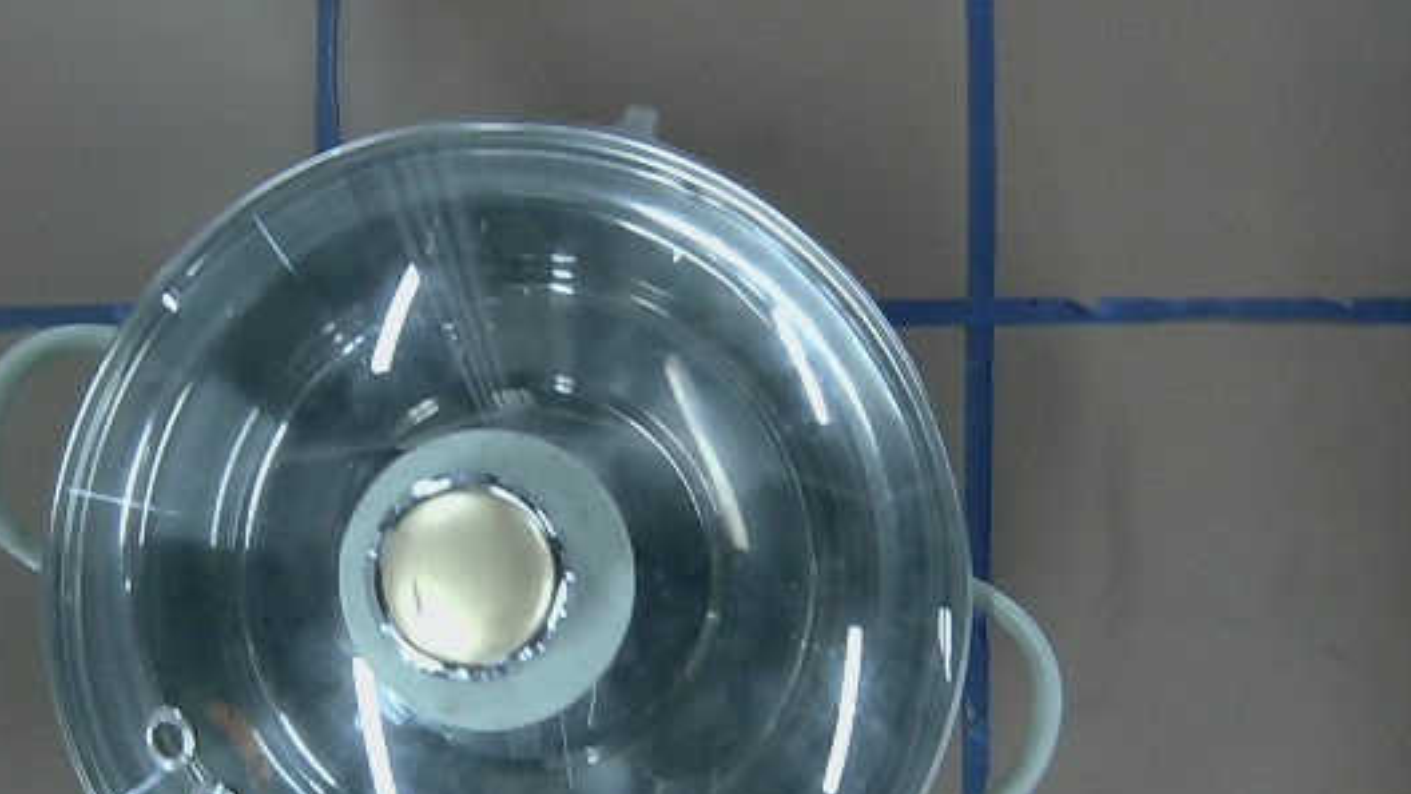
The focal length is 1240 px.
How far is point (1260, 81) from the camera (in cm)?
44.5
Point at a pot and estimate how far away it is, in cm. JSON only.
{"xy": [498, 554], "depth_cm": 26.0}
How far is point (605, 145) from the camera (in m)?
0.328
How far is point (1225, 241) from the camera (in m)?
0.446
